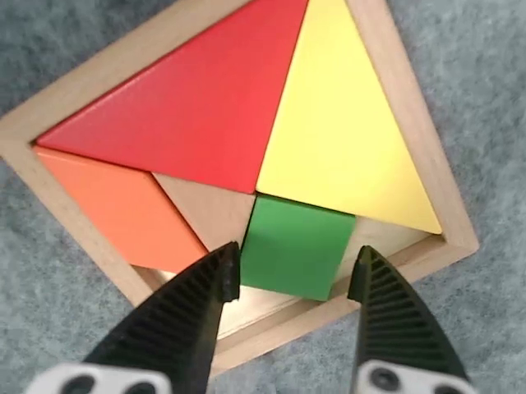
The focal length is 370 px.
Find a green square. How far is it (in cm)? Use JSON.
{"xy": [296, 246], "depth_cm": 13.7}
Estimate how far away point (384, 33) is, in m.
0.113
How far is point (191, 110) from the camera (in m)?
0.119
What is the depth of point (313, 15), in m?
0.111
